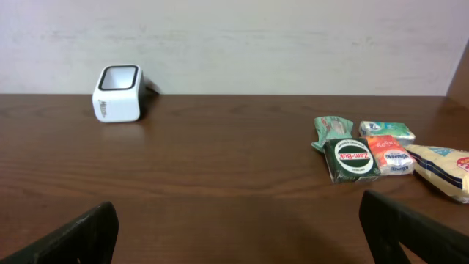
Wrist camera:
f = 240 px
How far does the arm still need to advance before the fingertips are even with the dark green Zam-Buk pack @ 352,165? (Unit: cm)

21.5 centimetres

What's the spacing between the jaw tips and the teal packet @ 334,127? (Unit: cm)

37.1 centimetres

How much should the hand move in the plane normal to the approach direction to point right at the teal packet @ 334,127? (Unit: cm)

17.7 centimetres right, then 9.6 centimetres down

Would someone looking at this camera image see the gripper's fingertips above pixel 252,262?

yes

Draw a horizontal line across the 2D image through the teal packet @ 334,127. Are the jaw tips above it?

no

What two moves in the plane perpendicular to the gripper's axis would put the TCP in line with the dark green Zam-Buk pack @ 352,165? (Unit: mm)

169 millimetres right, then 112 millimetres down

